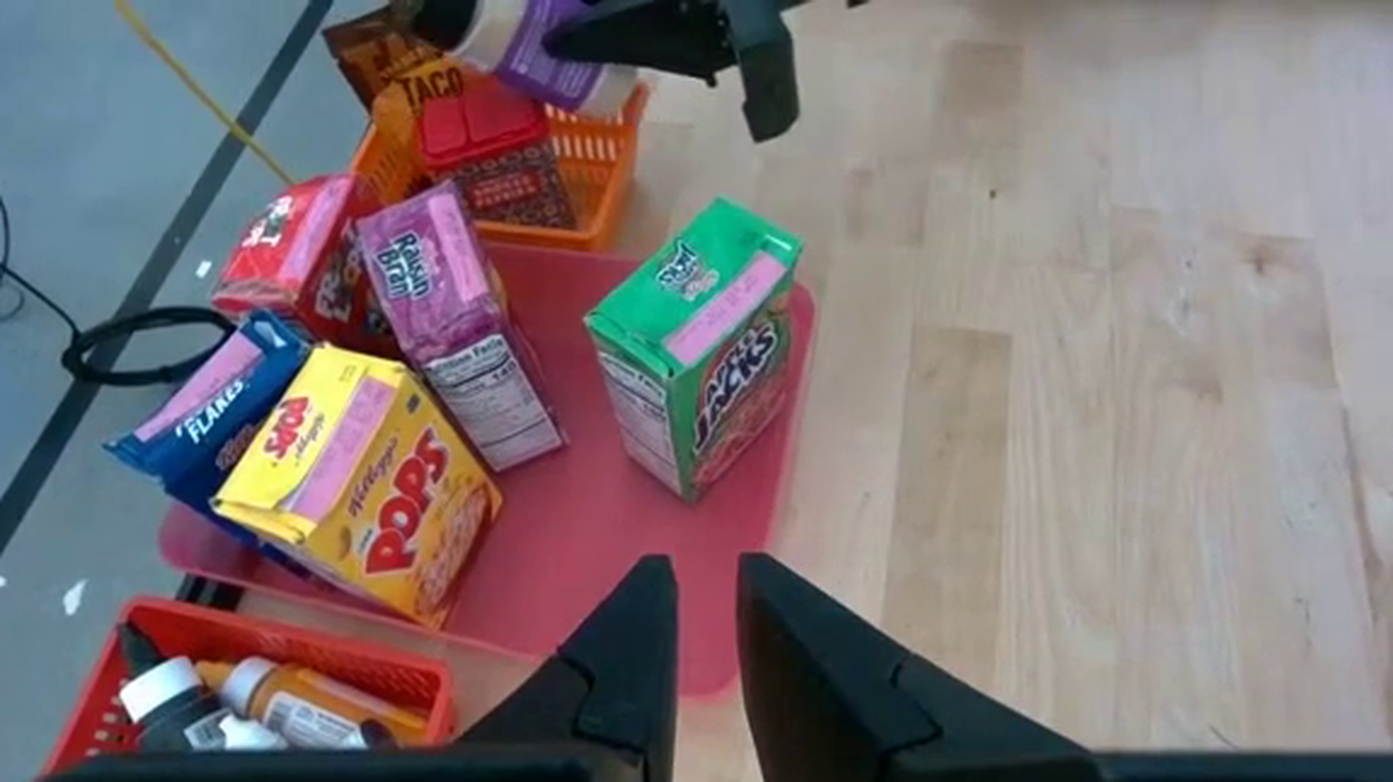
If you were aiming the camera, would you swing it right or left to put the brown packet at (386,49) dead centre? Answer: left
Which half of the photo should I crop off to keep the part of the red-white box at (289,243), left or right? Answer: right
One statement says the pink box at (461,315) is right of the image centre; another says it is left. Which should be rejected, the second or the first? Answer: the first
